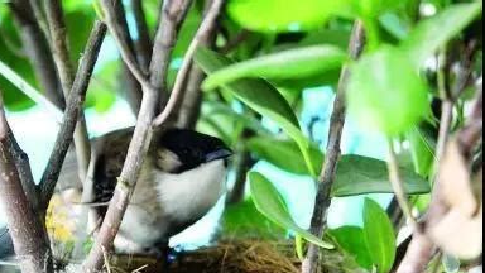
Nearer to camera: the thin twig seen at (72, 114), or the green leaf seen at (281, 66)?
the green leaf
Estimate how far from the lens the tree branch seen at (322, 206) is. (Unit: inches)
26.3 in
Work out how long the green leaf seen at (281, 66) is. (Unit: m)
0.055 m
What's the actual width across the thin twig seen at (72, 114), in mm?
7 mm
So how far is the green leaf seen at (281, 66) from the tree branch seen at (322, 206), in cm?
15.6 cm
